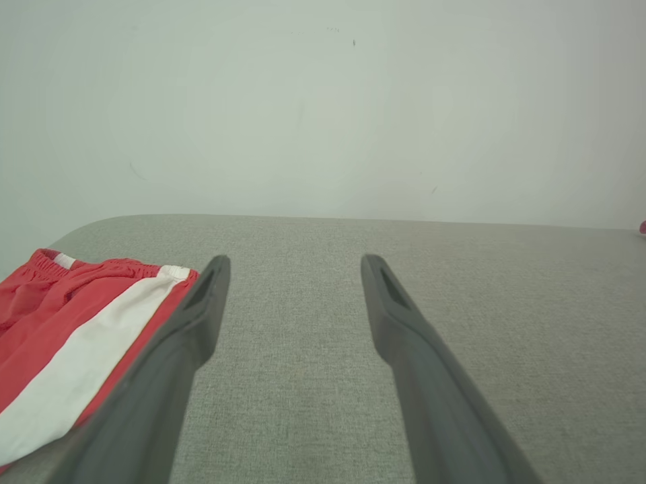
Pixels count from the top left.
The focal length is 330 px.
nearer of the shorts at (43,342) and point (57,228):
shorts at (43,342)
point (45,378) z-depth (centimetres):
16.8
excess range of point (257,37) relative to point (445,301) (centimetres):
22.3
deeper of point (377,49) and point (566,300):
point (377,49)
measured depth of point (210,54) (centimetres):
53.3
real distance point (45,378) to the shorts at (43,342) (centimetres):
2.9
